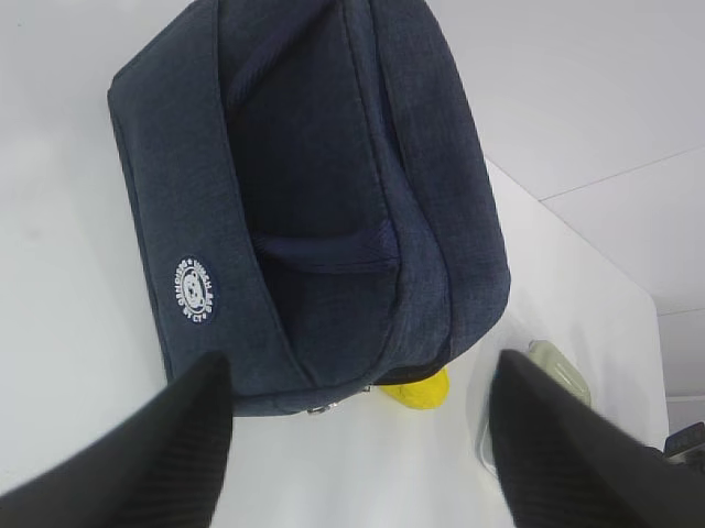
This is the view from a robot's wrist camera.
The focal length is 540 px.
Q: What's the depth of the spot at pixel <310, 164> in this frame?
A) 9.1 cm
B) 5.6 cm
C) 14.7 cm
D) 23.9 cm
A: D)
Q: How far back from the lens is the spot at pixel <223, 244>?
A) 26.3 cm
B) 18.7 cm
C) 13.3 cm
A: A)
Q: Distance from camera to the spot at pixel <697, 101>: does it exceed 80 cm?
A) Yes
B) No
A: B)
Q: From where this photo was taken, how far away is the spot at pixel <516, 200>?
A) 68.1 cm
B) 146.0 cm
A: A)
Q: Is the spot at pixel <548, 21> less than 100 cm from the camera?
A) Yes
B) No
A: A)
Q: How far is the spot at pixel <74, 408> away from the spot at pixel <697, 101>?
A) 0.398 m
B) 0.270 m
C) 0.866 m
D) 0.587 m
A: D)
